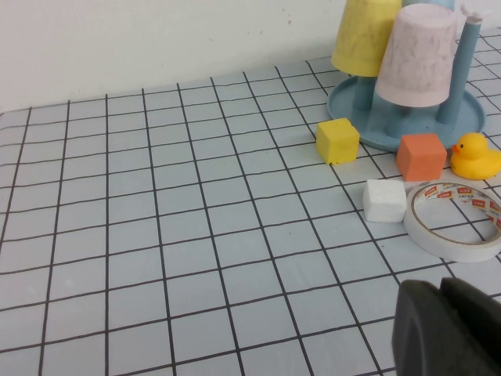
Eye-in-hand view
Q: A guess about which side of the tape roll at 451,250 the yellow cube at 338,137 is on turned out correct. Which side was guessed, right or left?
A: left
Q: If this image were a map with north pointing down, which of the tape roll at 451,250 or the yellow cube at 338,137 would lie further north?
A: the tape roll
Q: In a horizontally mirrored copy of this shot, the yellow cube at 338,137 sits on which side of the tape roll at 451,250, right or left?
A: right
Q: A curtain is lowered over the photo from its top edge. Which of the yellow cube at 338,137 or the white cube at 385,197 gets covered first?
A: the yellow cube
